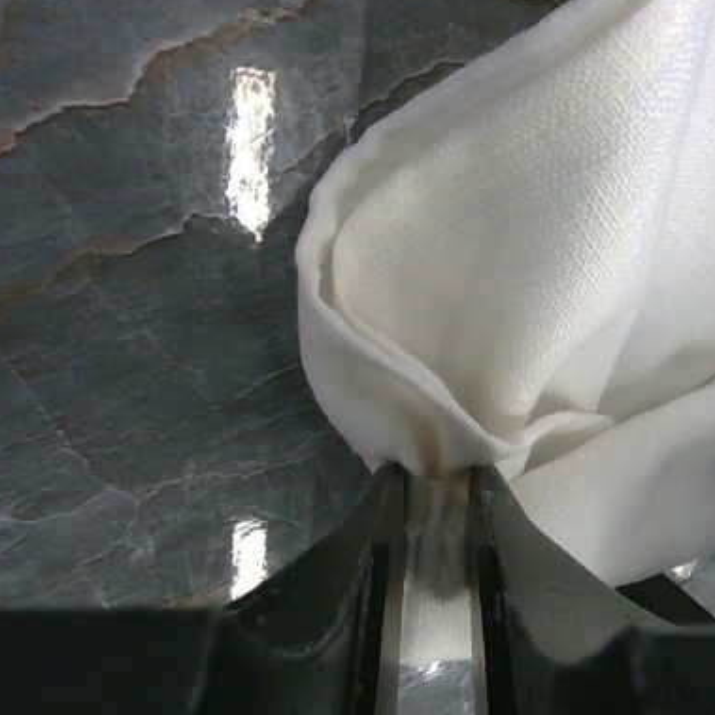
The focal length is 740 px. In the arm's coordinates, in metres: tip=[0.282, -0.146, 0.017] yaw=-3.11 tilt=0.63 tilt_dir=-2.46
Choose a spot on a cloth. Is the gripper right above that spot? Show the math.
Cloth: pixel (712, 195)
Going straight down, the gripper lands at: (436, 480)
Offset right in the image ≈ 0.077 m
Offset up in the image ≈ 0.045 m
Image right, in the arm's axes = (cos(yaw), sin(yaw)) = (cos(-3.11), sin(-3.11)) = (-1.000, -0.032)
Image up, in the arm's axes = (-sin(yaw), cos(yaw)) = (0.032, -1.000)
Move = offset right × image right + offset up × image up = 0.077 × (-1.000, -0.032) + 0.045 × (0.032, -1.000) = (-0.076, -0.047) m
Target = tip + move = (0.282, -0.146) + (-0.076, -0.047) = (0.206, -0.193) m
Distance to move = √((-0.076)² + (-0.047)²) = 0.089 m
Lined up (within 0.02 m)? 0.089 ≥ 0.02, so no
